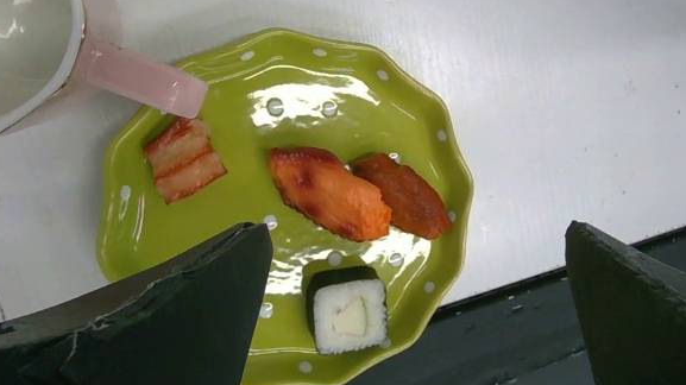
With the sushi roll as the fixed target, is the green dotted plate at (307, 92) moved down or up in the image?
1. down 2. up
1.
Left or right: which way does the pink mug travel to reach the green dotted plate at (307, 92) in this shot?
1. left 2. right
2.
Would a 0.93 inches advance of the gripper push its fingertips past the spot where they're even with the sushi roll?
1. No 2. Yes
1.
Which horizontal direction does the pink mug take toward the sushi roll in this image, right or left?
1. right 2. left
1.
